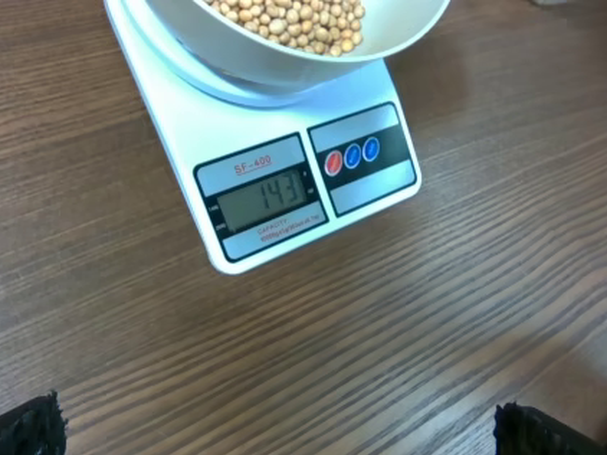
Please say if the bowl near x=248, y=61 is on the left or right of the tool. left
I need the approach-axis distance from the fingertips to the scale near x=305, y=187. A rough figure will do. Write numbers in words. nineteen centimetres
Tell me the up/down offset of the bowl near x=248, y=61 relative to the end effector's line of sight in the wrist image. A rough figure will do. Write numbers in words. up by six centimetres
